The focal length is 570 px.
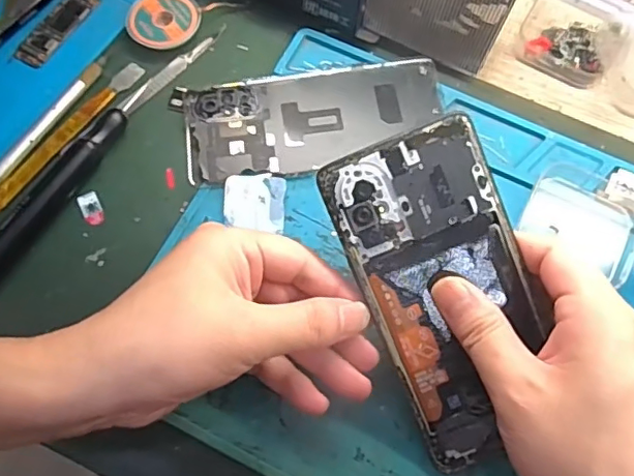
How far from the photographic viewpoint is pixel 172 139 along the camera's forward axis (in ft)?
1.117

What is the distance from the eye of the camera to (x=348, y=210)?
10.21 inches

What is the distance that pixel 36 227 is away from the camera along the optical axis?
0.315 meters

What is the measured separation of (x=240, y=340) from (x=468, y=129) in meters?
0.134

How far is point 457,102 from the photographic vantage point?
0.354m

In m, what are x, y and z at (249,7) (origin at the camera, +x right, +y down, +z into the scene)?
(-0.044, -0.151, 0.379)

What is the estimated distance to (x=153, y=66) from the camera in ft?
1.182

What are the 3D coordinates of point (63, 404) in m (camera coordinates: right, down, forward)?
(-0.094, 0.062, 0.214)

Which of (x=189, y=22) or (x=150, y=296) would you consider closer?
(x=150, y=296)

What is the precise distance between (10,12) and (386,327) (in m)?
0.304

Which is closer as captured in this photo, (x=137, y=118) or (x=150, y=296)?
(x=150, y=296)

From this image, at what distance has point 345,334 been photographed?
0.854ft

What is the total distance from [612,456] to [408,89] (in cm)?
23.2

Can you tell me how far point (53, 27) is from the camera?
14.24 inches

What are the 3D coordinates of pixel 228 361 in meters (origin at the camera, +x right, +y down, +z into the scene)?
(-0.035, 0.049, 0.227)

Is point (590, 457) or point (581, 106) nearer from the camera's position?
point (590, 457)

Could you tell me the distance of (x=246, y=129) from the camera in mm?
341

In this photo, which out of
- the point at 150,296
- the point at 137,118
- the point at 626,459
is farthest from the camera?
the point at 137,118

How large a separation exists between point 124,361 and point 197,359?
0.027 meters

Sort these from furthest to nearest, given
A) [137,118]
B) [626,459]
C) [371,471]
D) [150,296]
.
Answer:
[137,118] > [371,471] > [150,296] > [626,459]

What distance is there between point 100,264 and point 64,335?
9.2 cm

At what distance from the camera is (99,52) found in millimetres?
361

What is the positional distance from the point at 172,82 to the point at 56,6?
0.092 m
